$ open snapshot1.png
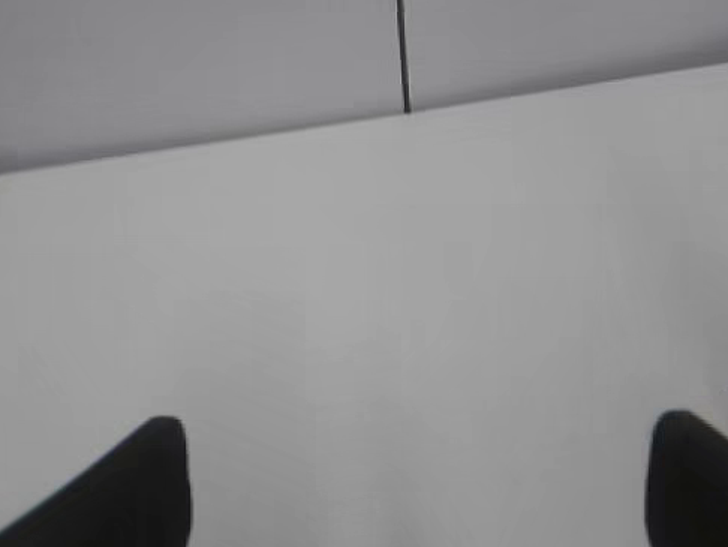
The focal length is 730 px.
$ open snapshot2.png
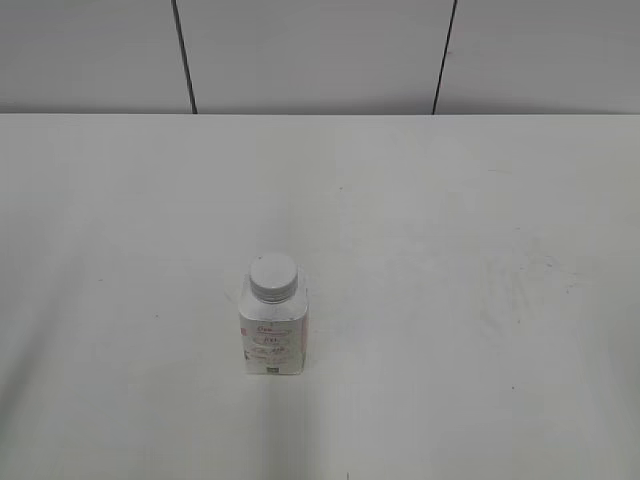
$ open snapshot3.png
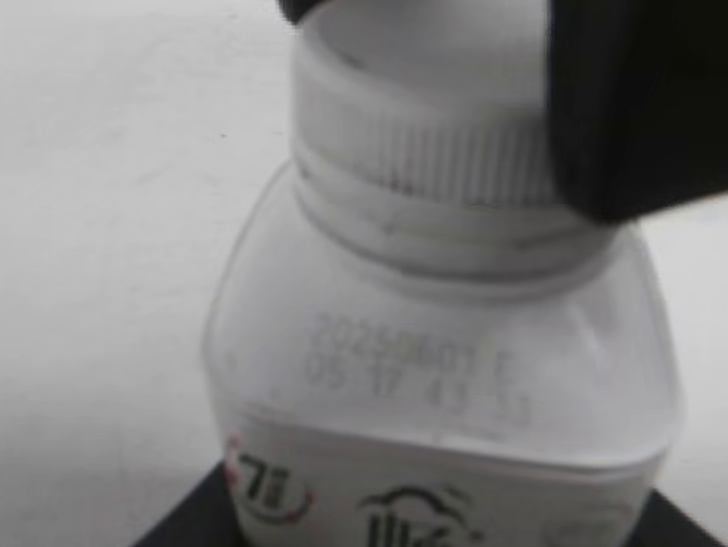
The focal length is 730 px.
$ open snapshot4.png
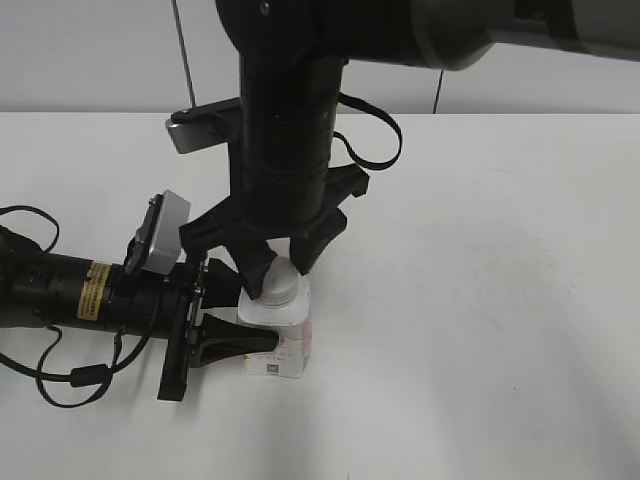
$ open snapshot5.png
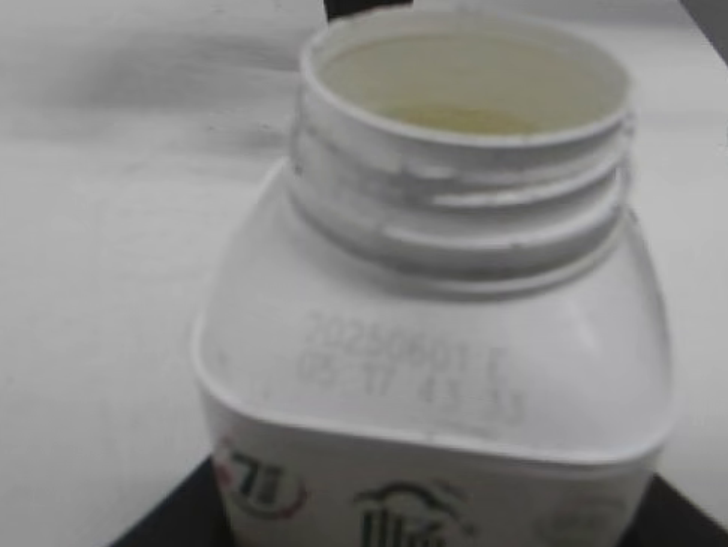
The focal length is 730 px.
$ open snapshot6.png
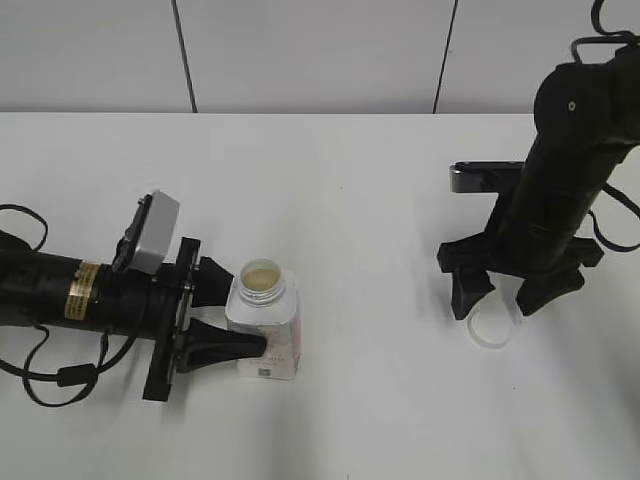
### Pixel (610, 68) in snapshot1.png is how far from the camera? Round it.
Pixel (610, 68) in snapshot1.png lies at roughly 68 cm from the camera.

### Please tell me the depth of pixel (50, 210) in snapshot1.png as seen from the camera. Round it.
The range from the camera to pixel (50, 210) in snapshot1.png is 62 cm.

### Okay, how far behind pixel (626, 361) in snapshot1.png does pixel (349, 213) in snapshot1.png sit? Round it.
The depth offset of pixel (349, 213) in snapshot1.png relative to pixel (626, 361) in snapshot1.png is 13 cm.

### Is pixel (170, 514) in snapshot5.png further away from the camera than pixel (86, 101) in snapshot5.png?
no

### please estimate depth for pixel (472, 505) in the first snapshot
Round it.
Looking through the camera, pixel (472, 505) in the first snapshot is about 39 cm away.

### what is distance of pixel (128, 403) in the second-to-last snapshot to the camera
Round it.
In camera coordinates, pixel (128, 403) in the second-to-last snapshot has a depth of 18 cm.

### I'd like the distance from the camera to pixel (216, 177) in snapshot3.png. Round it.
The estimated depth of pixel (216, 177) in snapshot3.png from the camera is 26 cm.

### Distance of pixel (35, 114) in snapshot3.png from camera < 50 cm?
yes

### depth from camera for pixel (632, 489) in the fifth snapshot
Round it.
The camera sees pixel (632, 489) in the fifth snapshot at a depth of 9 cm.

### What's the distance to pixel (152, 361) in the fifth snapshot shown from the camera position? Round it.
Along the camera's viewing axis, pixel (152, 361) in the fifth snapshot shown is 19 cm out.

